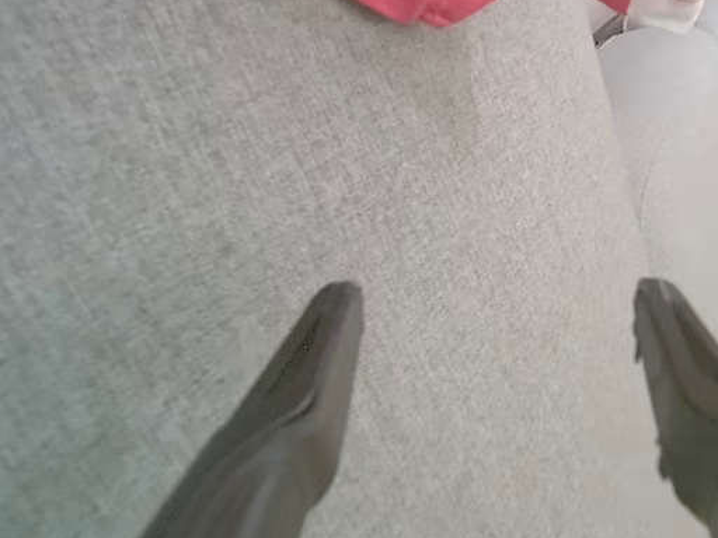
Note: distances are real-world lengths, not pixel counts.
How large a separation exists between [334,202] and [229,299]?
0.035m

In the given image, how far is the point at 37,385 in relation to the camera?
105 millimetres

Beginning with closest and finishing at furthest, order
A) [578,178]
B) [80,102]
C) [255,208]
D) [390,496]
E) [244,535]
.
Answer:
[244,535] < [80,102] < [255,208] < [390,496] < [578,178]

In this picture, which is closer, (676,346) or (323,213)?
(676,346)

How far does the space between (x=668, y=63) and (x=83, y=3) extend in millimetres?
1149

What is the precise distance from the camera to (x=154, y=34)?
12.2cm

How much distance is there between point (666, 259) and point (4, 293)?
614 millimetres

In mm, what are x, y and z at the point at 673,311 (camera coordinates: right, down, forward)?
(43, 6, 90)

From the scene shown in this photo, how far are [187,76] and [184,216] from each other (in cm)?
2.5

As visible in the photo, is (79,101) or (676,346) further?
(79,101)

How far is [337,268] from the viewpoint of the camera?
0.149 meters

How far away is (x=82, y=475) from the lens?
0.108 metres

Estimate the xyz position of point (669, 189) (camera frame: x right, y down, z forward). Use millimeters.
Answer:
(322, -82, 671)

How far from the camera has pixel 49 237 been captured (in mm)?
107

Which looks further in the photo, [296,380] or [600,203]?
[600,203]

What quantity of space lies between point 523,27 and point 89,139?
0.602 ft

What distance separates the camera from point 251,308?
0.433 ft

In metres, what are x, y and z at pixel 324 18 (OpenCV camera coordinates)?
(-0.007, -0.055, 0.154)

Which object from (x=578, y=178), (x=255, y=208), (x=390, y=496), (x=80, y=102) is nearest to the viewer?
(x=80, y=102)

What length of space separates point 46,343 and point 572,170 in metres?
0.218

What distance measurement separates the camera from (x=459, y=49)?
201mm

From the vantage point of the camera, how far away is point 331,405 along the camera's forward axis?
0.086 meters

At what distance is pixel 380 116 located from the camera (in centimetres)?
16.6
